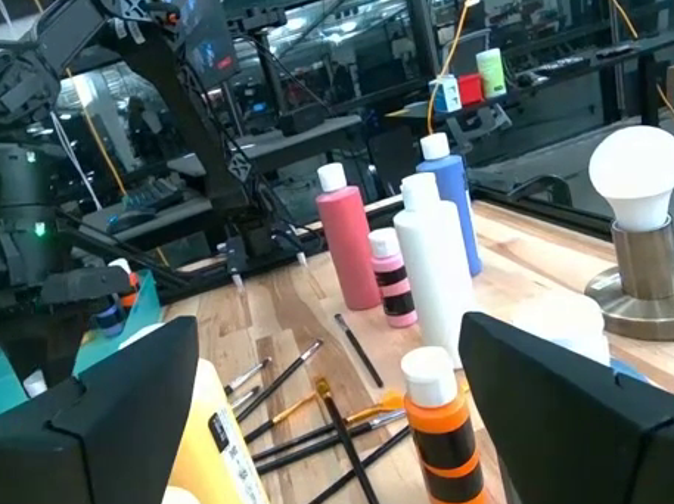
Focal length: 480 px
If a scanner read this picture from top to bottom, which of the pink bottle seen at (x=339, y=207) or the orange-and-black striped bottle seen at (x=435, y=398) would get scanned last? the orange-and-black striped bottle
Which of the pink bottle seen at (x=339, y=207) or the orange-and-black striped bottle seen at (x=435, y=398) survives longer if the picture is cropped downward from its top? the orange-and-black striped bottle
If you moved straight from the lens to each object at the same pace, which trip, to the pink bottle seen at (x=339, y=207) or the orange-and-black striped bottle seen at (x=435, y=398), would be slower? the pink bottle
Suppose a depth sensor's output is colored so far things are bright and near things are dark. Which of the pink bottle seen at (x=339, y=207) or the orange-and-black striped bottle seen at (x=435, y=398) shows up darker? the orange-and-black striped bottle
